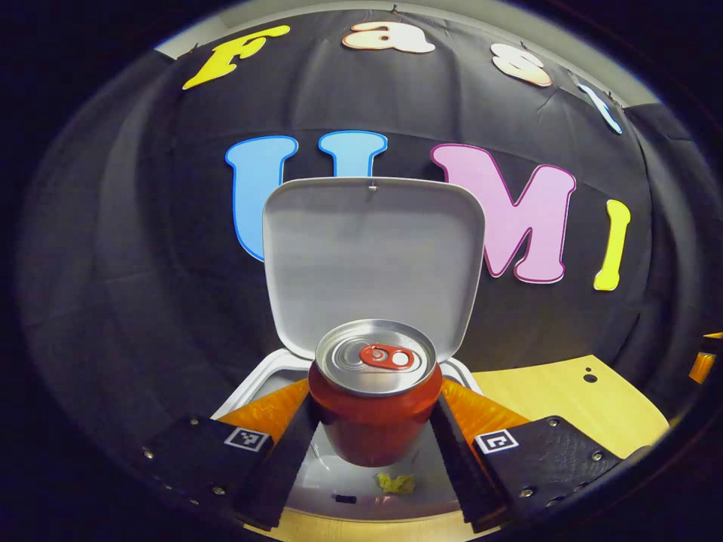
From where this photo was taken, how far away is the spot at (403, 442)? roughly 3.8 in
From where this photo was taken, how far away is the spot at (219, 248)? roughly 19.0 in
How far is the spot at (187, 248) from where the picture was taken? roughly 19.3 in
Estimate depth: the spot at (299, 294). roughly 8.6 in
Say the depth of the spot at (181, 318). roughly 22.2 in
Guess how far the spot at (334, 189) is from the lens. roughly 7.3 in
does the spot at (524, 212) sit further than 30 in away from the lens nope
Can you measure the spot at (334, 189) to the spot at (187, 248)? roughly 20.4 in
